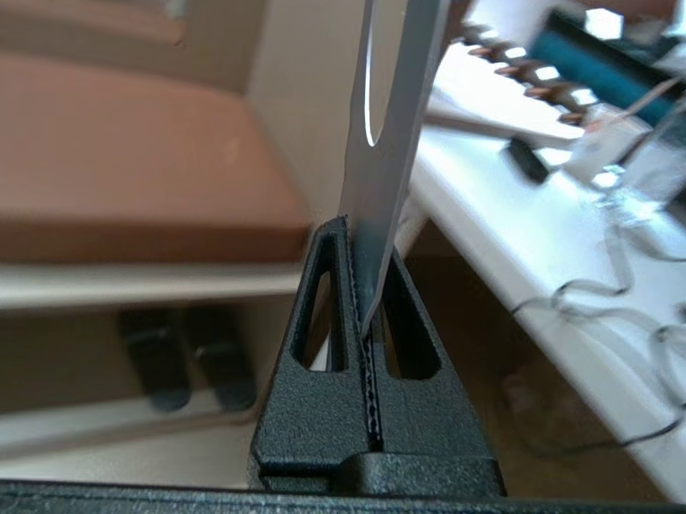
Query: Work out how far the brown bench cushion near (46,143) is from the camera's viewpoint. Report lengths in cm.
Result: 62.7 cm
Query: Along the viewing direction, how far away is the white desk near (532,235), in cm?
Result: 47.0 cm
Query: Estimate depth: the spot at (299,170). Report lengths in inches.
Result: 29.5 in
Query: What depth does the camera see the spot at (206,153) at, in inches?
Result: 30.4 in
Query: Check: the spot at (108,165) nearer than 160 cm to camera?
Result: yes
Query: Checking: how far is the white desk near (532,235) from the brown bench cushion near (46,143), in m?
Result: 0.647 m
